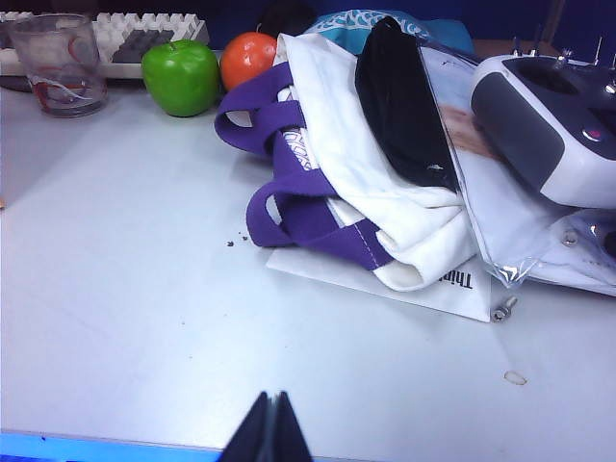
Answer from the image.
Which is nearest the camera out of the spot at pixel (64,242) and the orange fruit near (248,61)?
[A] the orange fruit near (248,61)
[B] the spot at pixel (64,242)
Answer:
B
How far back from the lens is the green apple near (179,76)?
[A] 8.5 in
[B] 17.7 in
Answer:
B
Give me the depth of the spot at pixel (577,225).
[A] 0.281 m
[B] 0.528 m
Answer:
A
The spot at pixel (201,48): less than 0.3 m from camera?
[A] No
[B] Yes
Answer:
A
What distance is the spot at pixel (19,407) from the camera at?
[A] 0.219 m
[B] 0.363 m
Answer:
A
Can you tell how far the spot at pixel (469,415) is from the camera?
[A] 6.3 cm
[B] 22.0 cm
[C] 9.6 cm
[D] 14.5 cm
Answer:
B
